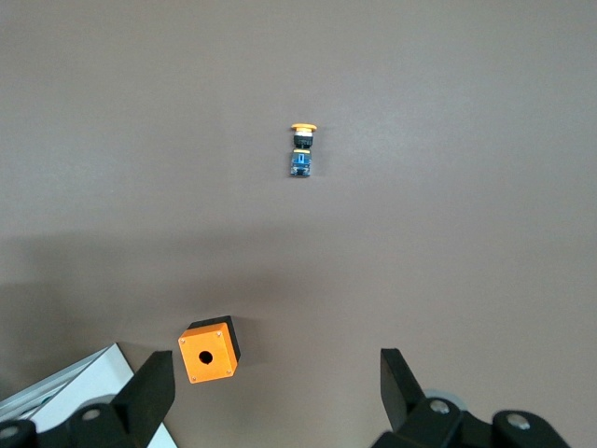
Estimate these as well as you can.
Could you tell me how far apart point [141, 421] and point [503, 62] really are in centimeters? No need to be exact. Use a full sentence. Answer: A straight line from point [141, 421] to point [503, 62] would be 64 centimetres long.
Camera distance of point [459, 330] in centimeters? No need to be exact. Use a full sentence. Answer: The camera depth at point [459, 330] is 60 centimetres.
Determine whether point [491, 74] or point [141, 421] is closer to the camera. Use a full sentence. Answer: Between point [141, 421] and point [491, 74], the nearer to the camera turns out to be point [141, 421].
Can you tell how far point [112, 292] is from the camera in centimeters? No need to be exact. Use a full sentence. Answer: In this image, the depth of point [112, 292] is roughly 61 centimetres.
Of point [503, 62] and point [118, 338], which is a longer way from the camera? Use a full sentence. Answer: Of point [503, 62] and point [118, 338], the camera is farther from point [118, 338].
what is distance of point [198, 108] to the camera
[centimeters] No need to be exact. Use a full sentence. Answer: The camera depth at point [198, 108] is 57 centimetres.
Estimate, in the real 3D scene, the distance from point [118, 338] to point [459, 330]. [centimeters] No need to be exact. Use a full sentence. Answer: From point [118, 338] to point [459, 330] it is 58 centimetres.
